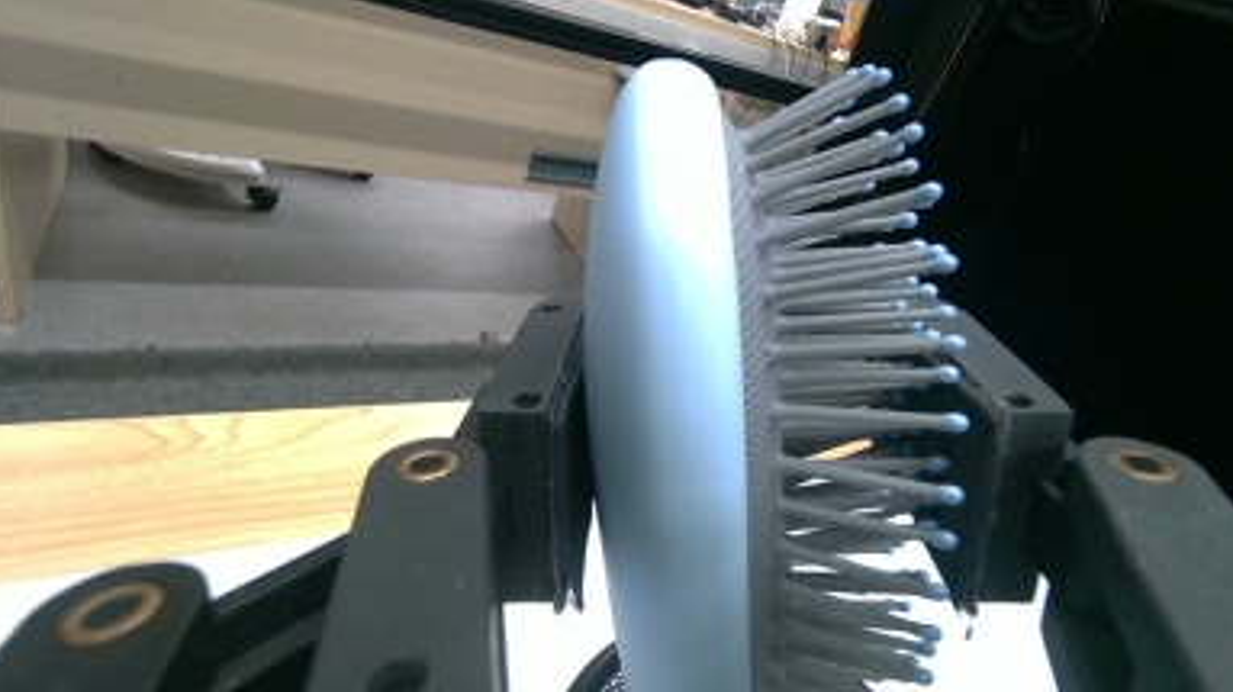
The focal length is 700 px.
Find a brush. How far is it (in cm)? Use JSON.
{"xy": [767, 346], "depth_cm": 8.3}
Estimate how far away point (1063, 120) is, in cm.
124.1
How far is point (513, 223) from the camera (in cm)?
202.7
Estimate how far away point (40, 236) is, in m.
1.267
